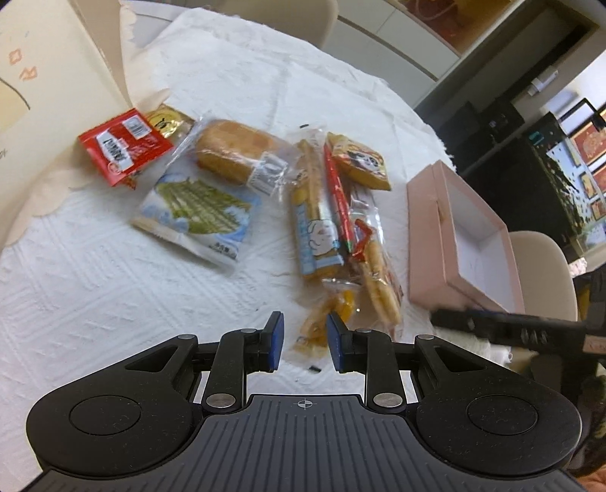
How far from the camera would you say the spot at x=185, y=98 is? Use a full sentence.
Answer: In camera coordinates, the spot at x=185, y=98 has a depth of 24.6 cm.
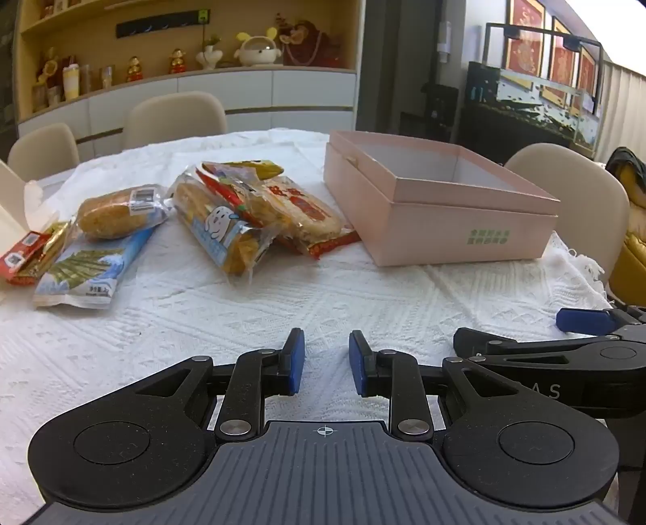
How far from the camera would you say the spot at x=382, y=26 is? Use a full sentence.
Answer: In camera coordinates, the spot at x=382, y=26 has a depth of 211.5 cm.
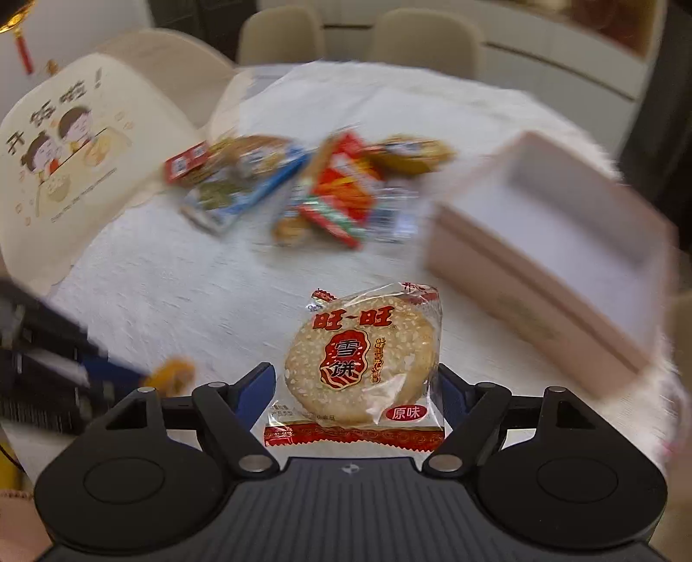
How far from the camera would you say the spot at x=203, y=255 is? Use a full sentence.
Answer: In camera coordinates, the spot at x=203, y=255 has a depth of 27.4 cm.
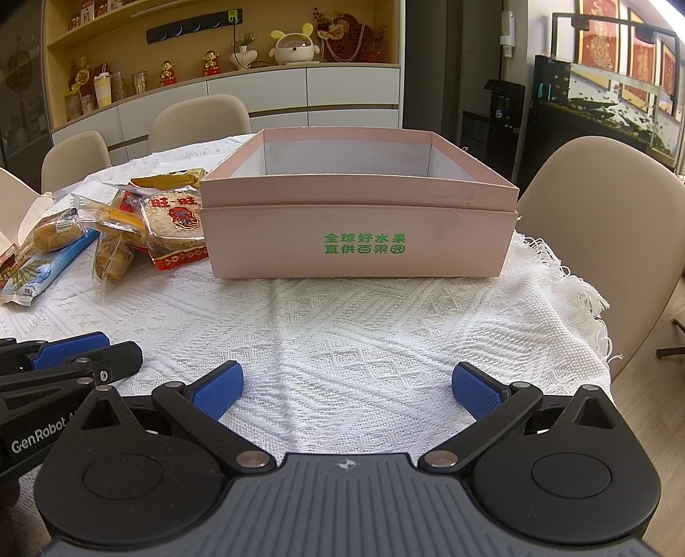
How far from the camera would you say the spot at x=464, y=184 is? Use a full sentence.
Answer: In camera coordinates, the spot at x=464, y=184 has a depth of 17.2 cm.
